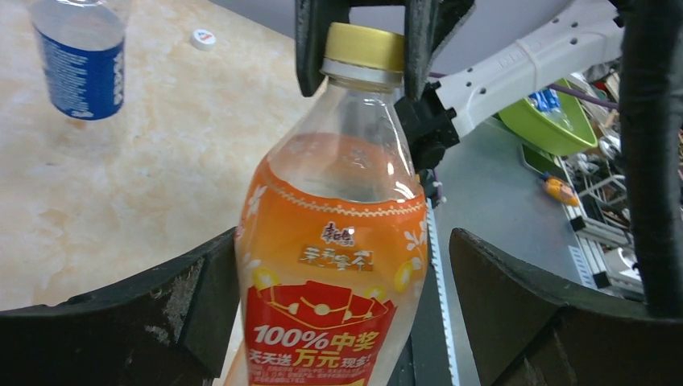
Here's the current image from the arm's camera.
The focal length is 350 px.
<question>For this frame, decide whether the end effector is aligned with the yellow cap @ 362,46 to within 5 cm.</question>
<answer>No.</answer>
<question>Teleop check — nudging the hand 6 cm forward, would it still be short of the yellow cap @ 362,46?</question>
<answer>No.</answer>
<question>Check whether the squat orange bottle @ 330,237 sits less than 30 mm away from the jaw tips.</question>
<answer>No.</answer>
